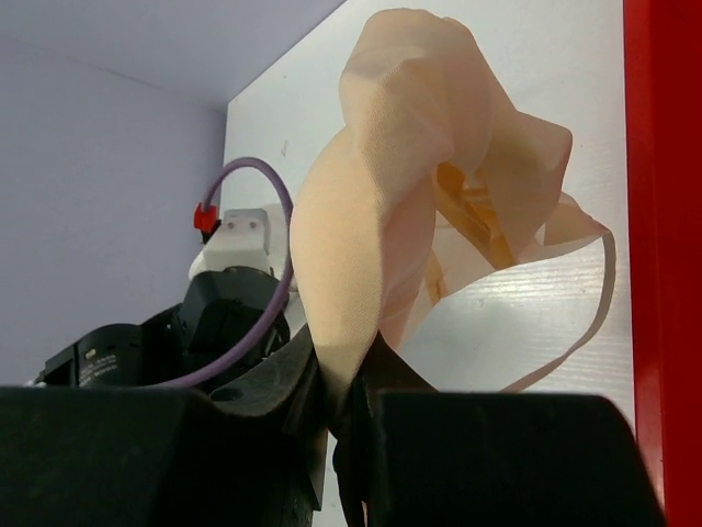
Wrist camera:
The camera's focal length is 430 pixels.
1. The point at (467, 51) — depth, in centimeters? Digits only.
10.4
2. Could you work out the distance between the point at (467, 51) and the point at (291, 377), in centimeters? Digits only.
8.6
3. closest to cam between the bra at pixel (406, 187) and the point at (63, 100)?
bra at pixel (406, 187)
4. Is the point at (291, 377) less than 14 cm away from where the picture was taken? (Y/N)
Y.
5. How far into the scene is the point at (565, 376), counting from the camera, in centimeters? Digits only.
31.3
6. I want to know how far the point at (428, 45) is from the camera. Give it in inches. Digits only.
3.9
